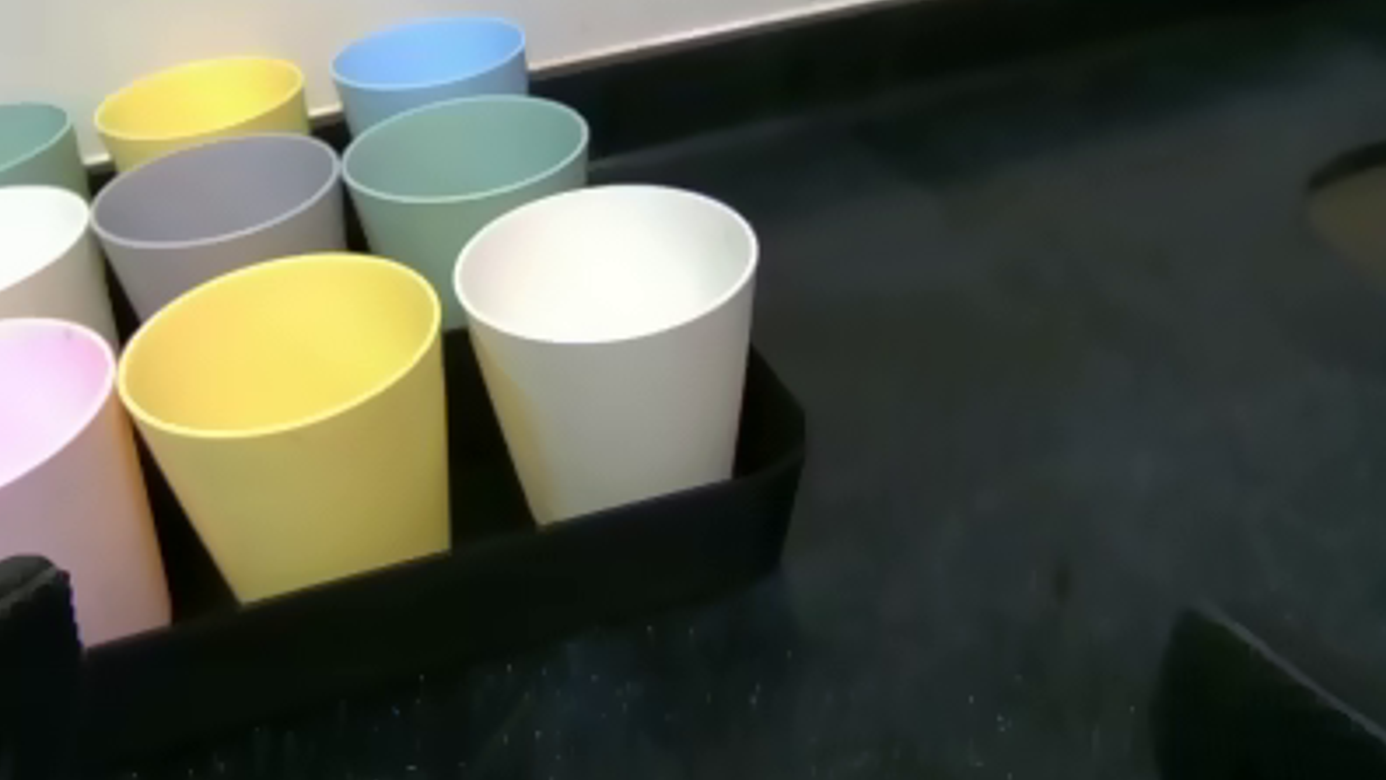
**Question:** Claim one: the yellow cup seen at (281, 365) sits left of the cream-white tapered plastic cup seen at (607, 274). Claim two: the yellow cup seen at (281, 365) sits right of the cream-white tapered plastic cup seen at (607, 274). Which claim is false, the first claim or the second claim?
**Answer:** The second claim.

**Question:** Scanning the photo from top to bottom, which of the pink plastic cup seen at (1, 417) or the cream-white tapered plastic cup seen at (607, 274) would you reach first?
**Answer:** The cream-white tapered plastic cup.

**Question:** Calling sorted(objects, key=lambda o: o.y) on pixel coordinates with y pointing down, which is last, the cream-white tapered plastic cup seen at (607, 274) or the pink plastic cup seen at (1, 417)?
**Answer:** The pink plastic cup.

**Question:** Which way would a fan aimed from the pink plastic cup seen at (1, 417) at the cream-white tapered plastic cup seen at (607, 274) push the air, left or right as seen by the camera?
**Answer:** Right.

**Question:** Is the horizontal gap from the black plastic tray seen at (187, 680) to the left edge bigger than half the image width?
**Answer:** No.

**Question:** Is it true that the pink plastic cup seen at (1, 417) is anywhere but the right half of the image?
**Answer:** Yes.

